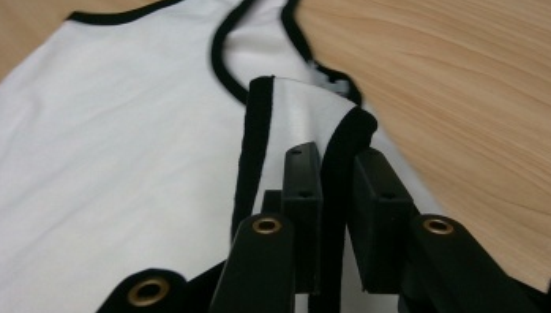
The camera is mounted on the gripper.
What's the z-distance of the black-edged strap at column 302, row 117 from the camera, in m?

The depth is 0.116 metres.

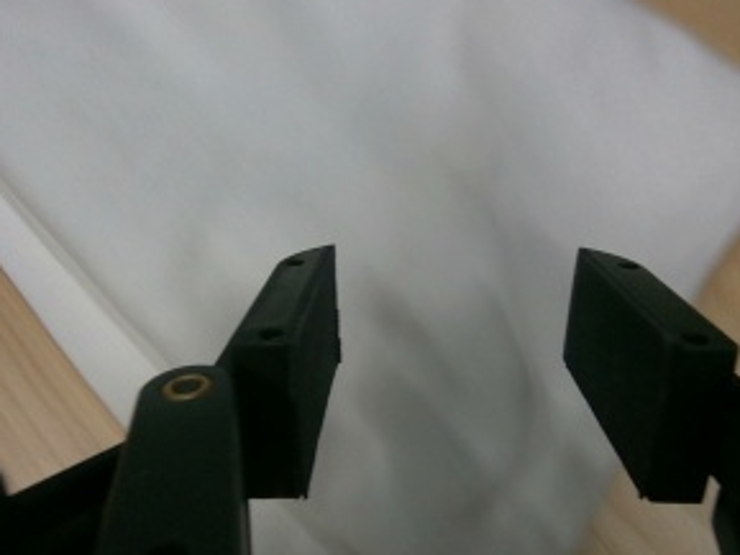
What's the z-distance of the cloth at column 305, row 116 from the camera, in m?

The depth is 0.158 metres.

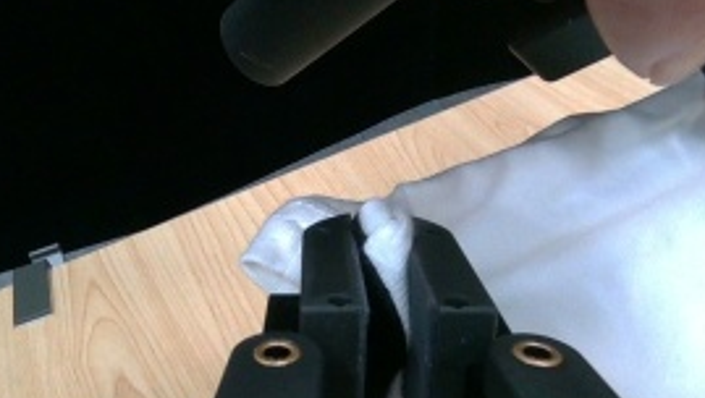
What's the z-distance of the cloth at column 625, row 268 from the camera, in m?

The depth is 0.112 metres.

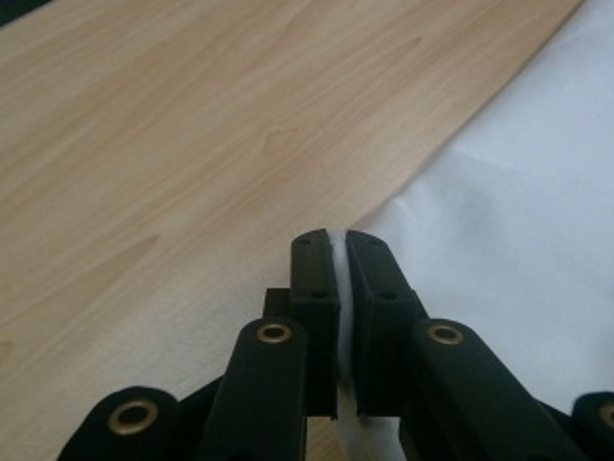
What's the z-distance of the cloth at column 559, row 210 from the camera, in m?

The depth is 0.174 metres.

